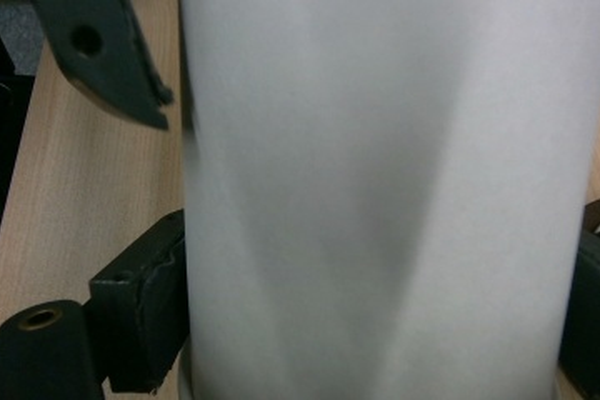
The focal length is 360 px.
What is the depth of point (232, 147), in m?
0.055
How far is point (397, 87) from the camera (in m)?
0.048
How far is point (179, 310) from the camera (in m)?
0.075
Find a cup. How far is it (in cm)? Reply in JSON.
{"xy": [382, 165], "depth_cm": 5.1}
